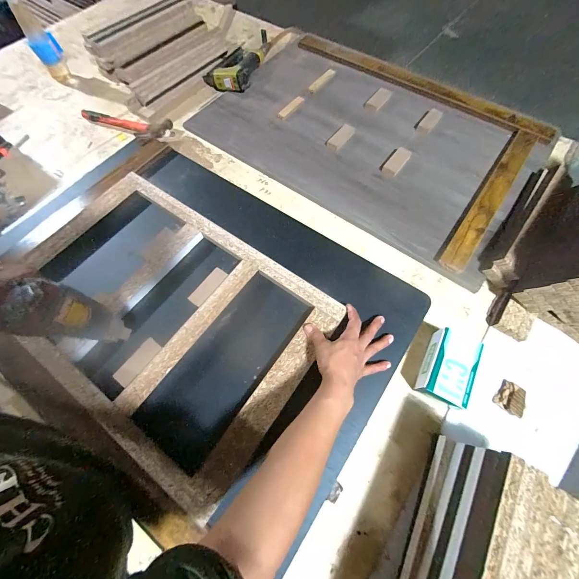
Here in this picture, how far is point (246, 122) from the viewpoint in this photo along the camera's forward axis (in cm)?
70.8

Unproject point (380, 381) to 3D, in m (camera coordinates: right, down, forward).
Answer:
(0.149, 0.150, 0.443)

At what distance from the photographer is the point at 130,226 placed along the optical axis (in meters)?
0.577

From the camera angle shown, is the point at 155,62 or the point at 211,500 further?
the point at 155,62

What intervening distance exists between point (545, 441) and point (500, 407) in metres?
0.071

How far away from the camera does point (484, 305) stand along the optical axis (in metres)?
0.509

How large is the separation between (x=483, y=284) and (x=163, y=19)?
3.630 ft

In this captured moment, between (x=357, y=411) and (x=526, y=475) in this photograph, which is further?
(x=357, y=411)

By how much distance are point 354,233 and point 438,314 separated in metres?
0.231

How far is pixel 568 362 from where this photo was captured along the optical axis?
1.523ft

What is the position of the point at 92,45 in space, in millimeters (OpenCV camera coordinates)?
(-528, -654, 725)

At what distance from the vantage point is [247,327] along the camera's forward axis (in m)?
0.487

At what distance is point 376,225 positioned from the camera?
575 millimetres

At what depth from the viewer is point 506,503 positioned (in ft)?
0.893

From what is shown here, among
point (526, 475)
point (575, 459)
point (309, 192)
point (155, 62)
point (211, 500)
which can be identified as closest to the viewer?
point (526, 475)

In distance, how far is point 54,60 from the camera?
0.783m

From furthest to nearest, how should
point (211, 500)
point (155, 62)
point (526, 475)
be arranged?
point (155, 62) > point (211, 500) > point (526, 475)

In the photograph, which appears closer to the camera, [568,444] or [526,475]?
[526,475]

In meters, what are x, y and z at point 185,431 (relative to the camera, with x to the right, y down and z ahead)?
(-0.158, 0.215, 0.410)

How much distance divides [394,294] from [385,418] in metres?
0.211

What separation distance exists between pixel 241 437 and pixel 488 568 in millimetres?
298

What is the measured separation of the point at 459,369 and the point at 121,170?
78.0 cm

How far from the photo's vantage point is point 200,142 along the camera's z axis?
70.3cm
